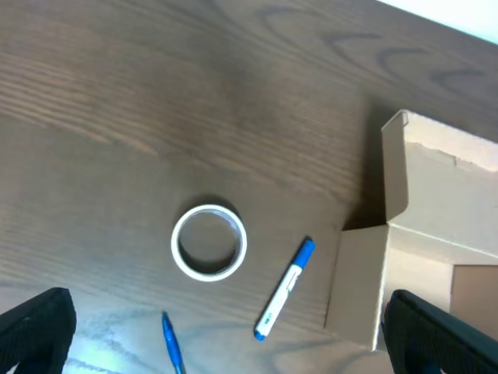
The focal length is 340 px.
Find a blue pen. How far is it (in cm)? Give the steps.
Position in the image: (269, 317)
Opposite edges: (257, 339), (310, 239)
Span in pixels = √((310 - 257)² + (339 - 239)²) = 113 px
True span ≈ 14.1 cm
Depth = focal length · true span / span in pixels = 340 · 14.1 / 113 = 42.4 cm
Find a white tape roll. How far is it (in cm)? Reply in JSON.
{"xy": [204, 209], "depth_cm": 41.6}
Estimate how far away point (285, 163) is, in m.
0.47
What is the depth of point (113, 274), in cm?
39.8
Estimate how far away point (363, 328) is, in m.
0.36
